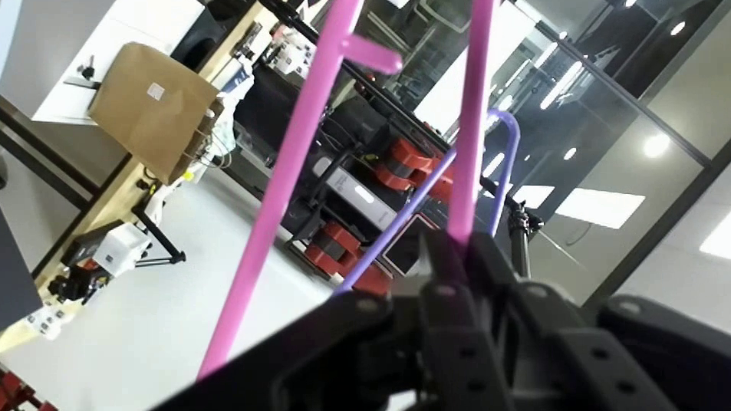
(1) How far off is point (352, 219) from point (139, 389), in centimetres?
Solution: 111.7 cm
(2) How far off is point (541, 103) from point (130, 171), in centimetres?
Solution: 295.7 cm
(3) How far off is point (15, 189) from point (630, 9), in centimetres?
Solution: 361.3 cm
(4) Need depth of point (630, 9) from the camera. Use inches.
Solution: 143.3 in
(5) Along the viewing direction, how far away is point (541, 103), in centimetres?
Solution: 389.4 cm
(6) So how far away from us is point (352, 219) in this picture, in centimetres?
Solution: 254.1 cm
